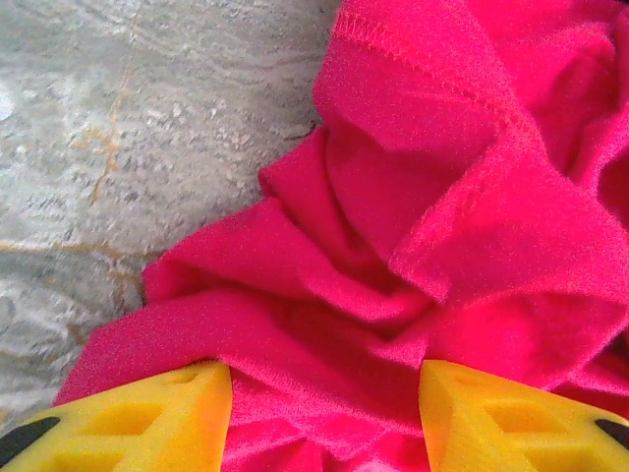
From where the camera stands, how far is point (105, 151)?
10.8 cm

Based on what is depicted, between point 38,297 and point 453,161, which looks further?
point 38,297

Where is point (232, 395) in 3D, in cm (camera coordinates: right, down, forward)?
(-2.2, 4.0, 9.6)

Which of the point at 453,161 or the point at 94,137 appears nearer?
the point at 453,161

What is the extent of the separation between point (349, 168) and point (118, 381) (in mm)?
74

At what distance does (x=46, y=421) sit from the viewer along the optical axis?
63 millimetres

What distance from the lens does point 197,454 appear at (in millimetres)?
71

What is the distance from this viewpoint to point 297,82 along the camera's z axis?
132mm

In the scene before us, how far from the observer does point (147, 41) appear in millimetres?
110

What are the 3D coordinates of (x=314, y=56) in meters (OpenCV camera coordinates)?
(-0.001, -0.063, 0.134)

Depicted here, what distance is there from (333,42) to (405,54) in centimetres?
2.3

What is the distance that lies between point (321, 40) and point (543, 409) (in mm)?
126

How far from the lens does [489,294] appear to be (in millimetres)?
76

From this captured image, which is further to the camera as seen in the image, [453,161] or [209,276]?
[209,276]

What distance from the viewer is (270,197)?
121mm

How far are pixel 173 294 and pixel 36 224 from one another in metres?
0.040

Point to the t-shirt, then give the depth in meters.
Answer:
(423, 198), 0.084 meters

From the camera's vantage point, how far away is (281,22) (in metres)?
0.127
